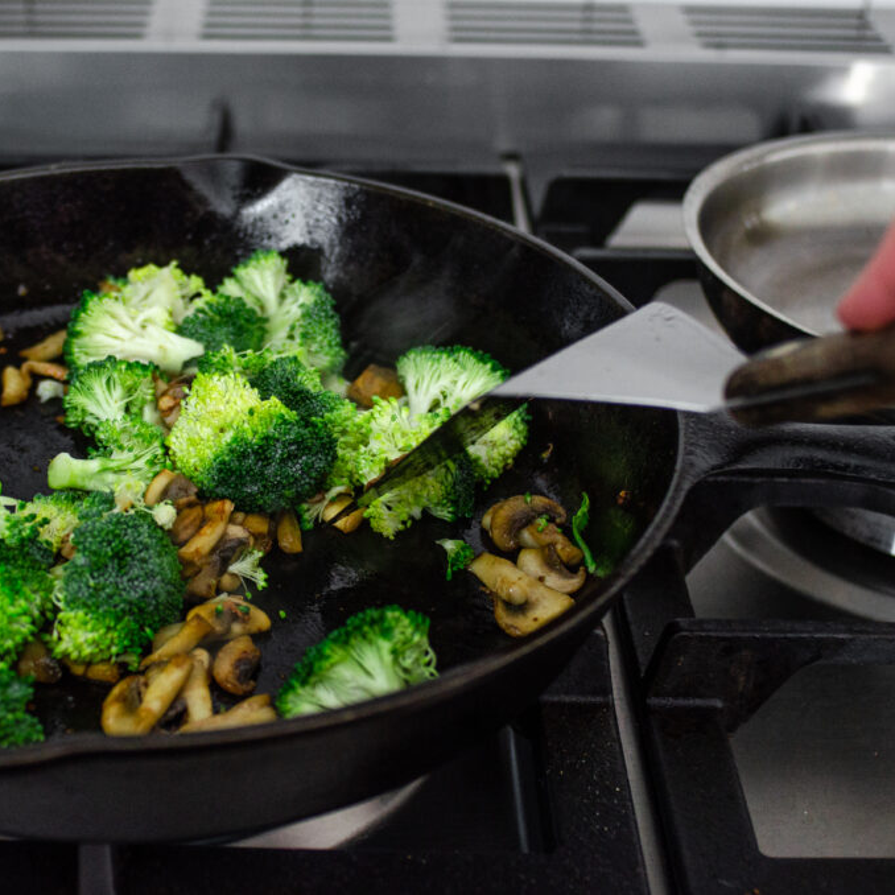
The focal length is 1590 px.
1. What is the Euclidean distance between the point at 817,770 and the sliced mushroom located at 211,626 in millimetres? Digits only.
190
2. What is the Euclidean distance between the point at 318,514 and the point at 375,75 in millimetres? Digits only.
244
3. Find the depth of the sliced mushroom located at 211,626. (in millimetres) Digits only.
479
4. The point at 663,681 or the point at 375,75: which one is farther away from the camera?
point at 375,75
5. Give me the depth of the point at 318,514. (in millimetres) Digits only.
521
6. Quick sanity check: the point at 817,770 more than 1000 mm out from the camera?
nope
